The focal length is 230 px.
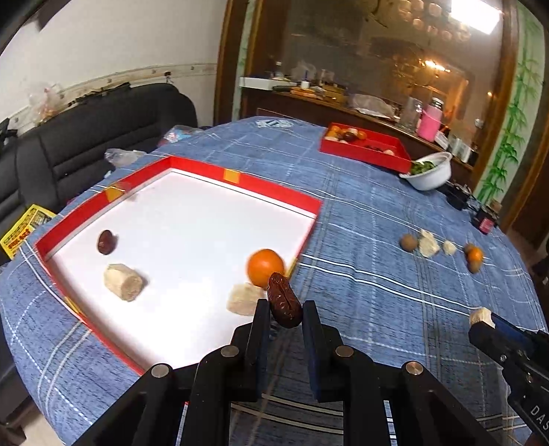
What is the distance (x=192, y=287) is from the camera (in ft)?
0.607

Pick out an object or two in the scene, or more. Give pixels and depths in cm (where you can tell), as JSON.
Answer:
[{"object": "red tray", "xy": [309, 224]}, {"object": "dried date", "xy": [285, 301], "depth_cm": 11.3}]

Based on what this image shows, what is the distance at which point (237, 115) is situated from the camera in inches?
54.71

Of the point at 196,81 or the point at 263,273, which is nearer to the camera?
the point at 263,273

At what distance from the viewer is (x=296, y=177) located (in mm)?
389

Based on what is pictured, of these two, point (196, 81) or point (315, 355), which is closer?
point (315, 355)

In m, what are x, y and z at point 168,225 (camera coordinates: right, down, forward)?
(-0.122, 0.001, 0.244)

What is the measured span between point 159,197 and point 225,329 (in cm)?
21.3

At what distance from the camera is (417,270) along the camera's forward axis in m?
0.249

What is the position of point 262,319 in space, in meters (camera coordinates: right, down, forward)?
(-0.006, 0.044, 0.097)

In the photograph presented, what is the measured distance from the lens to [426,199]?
1.455 feet

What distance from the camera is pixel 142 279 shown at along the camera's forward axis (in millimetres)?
180

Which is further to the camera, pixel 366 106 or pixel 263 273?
pixel 366 106

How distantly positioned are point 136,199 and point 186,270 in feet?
0.521

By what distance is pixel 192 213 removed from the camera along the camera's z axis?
0.269 meters

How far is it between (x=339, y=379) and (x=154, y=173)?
358 millimetres

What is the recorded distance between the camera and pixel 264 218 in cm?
28.0

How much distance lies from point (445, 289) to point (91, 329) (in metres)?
0.374
